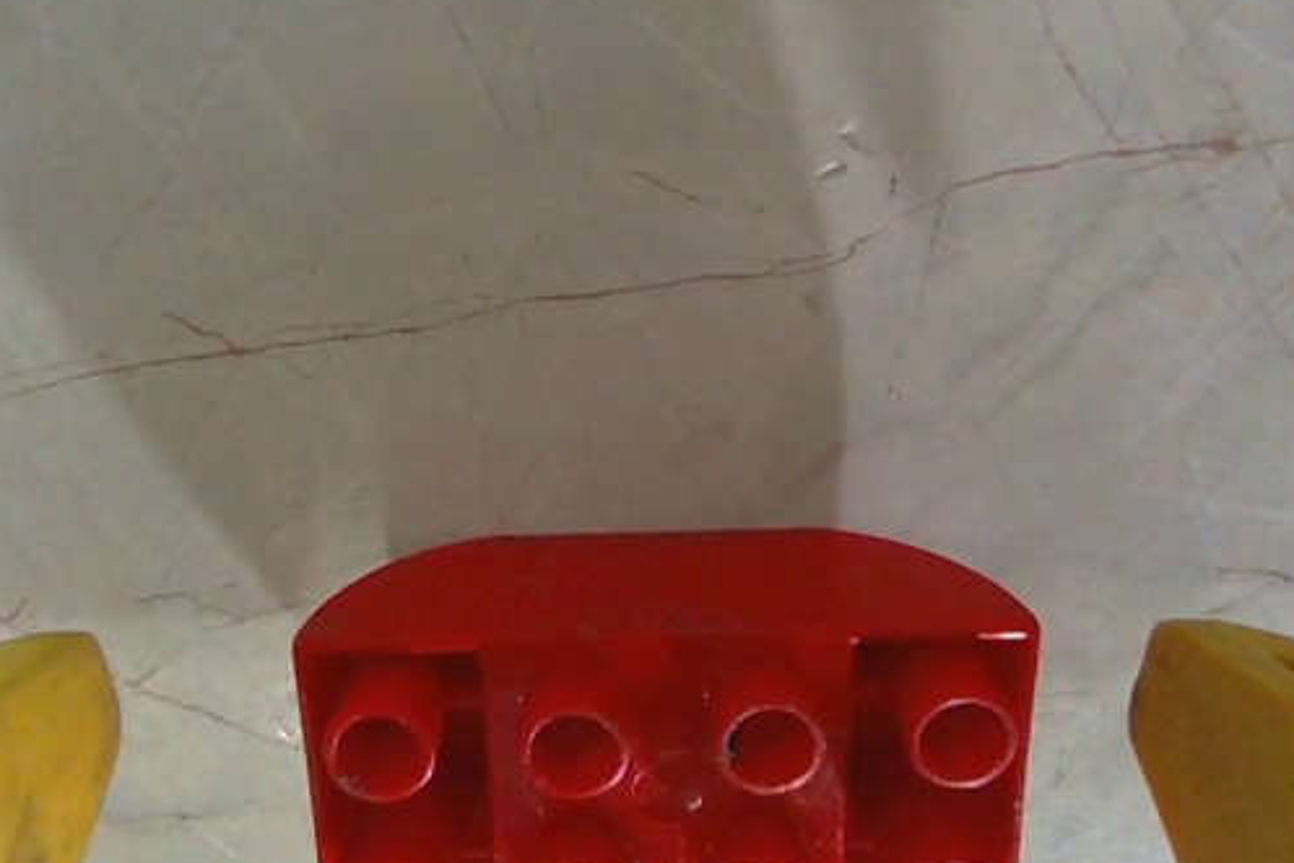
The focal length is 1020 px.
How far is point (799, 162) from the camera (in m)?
0.095
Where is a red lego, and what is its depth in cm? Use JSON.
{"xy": [736, 723], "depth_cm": 8.6}
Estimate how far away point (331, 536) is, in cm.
10.4
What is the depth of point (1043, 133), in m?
0.095
